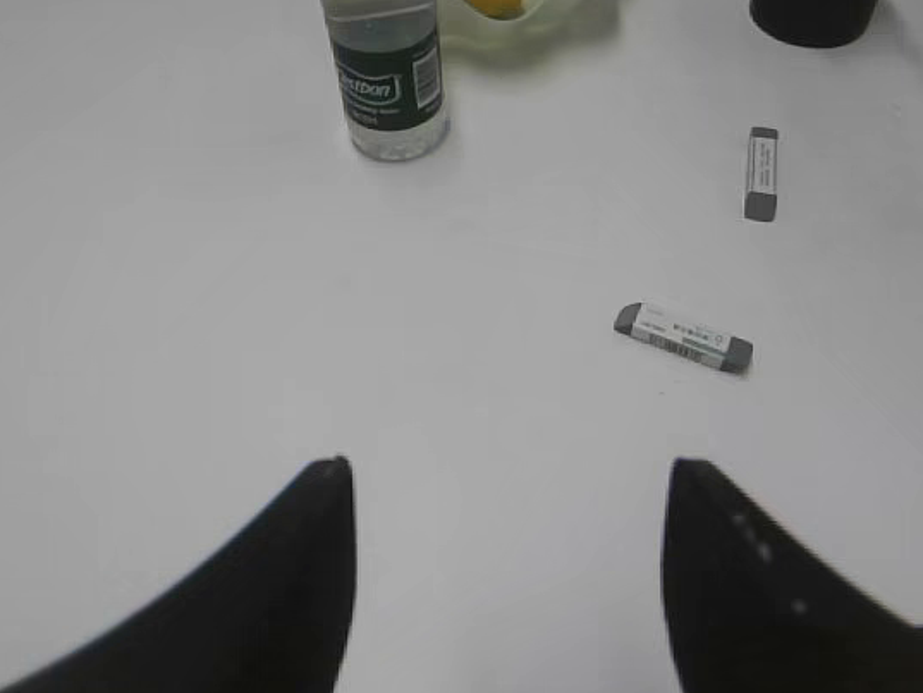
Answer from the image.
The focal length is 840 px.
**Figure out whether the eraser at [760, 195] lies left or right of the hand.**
Right.

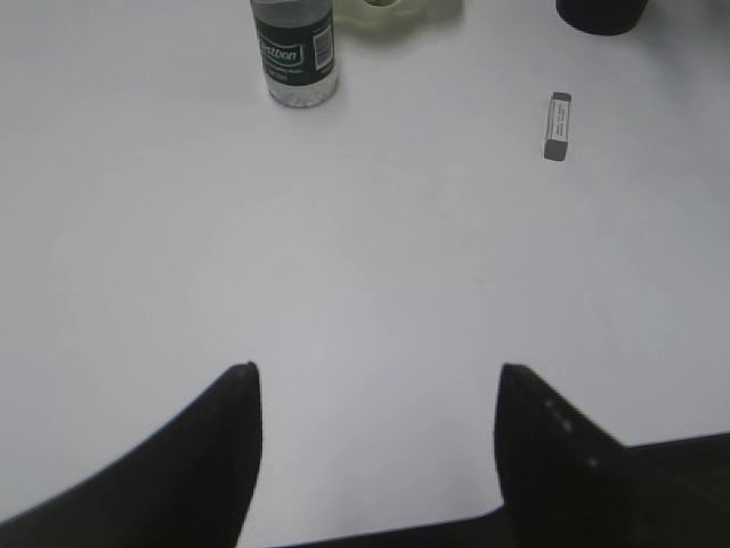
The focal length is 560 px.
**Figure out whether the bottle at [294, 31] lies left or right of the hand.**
Left.

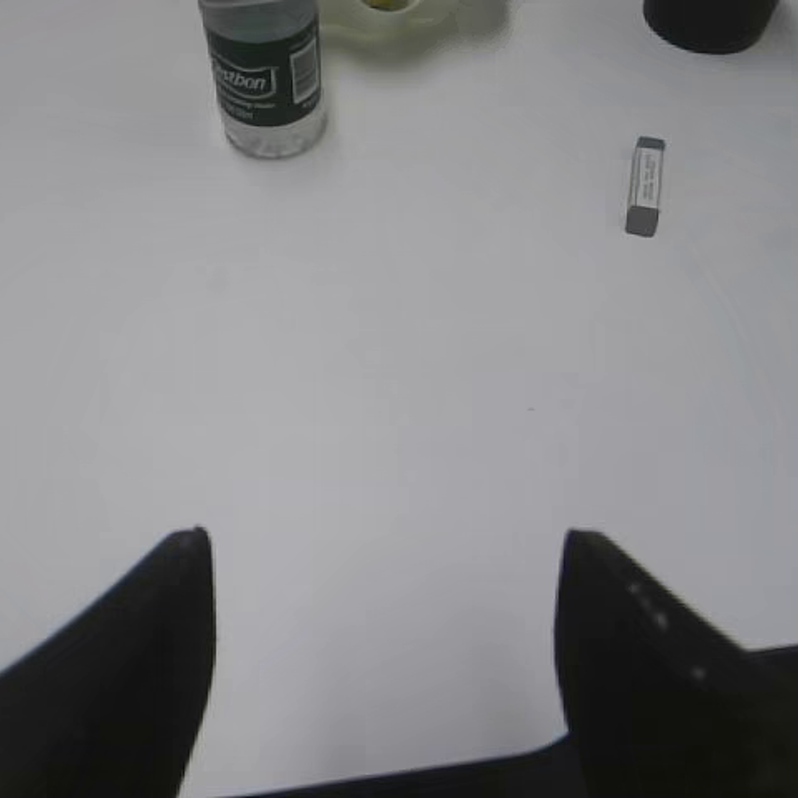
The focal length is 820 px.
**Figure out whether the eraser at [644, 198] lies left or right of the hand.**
Right.

